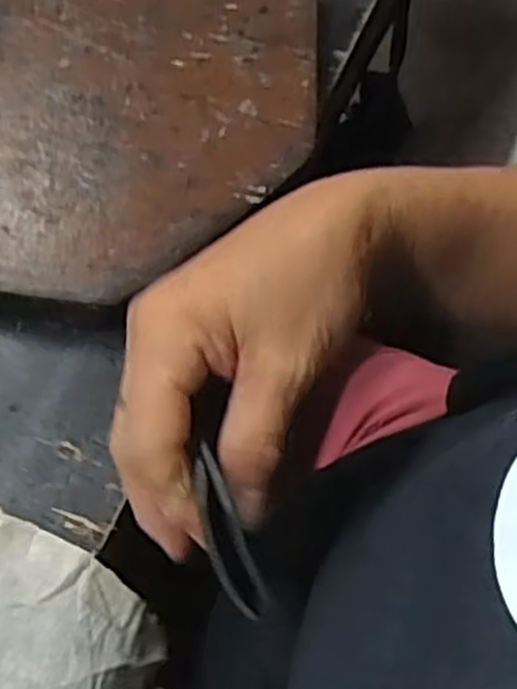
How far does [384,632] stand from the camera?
25.8 centimetres

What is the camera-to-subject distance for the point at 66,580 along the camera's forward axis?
29.9 centimetres

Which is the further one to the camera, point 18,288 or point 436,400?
point 436,400

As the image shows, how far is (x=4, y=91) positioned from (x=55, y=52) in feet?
0.114

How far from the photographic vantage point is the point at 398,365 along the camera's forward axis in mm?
507

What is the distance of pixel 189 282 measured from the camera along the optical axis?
26.8 cm

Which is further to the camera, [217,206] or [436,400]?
[436,400]

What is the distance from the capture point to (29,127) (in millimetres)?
382

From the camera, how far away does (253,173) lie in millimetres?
384

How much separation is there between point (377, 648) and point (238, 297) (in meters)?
0.121

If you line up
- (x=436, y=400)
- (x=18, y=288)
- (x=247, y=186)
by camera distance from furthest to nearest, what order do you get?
(x=436, y=400) → (x=247, y=186) → (x=18, y=288)

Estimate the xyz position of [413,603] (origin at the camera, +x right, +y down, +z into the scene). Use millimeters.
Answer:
(48, 82, 252)

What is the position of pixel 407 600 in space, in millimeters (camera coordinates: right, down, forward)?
(47, 82, 255)

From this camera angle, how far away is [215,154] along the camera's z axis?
387mm

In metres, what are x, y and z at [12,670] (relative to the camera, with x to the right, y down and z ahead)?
(-0.089, 0.119, 0.281)

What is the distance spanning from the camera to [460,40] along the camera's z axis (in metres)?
1.621

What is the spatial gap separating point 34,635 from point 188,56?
286 millimetres

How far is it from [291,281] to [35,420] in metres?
0.135

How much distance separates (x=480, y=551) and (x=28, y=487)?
178 millimetres

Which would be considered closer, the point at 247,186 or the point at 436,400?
the point at 247,186

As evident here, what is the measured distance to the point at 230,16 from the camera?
434mm

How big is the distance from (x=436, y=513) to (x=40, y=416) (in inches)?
6.62

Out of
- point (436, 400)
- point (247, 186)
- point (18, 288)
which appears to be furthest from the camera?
point (436, 400)
